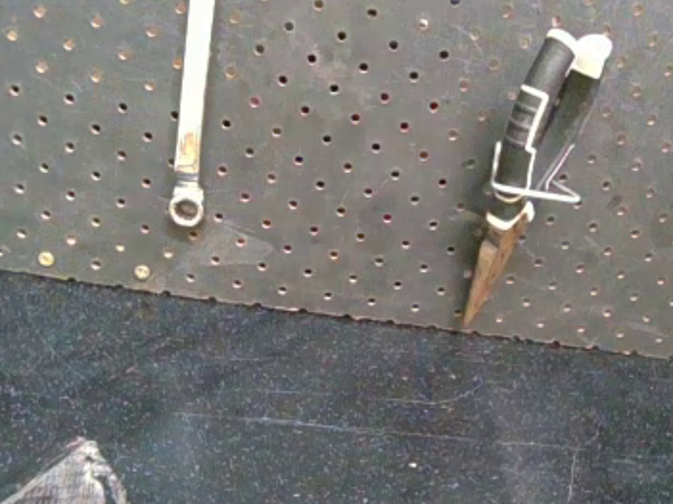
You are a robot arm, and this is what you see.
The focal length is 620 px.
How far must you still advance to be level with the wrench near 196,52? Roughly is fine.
24cm

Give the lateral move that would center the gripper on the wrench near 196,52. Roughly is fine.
11cm left

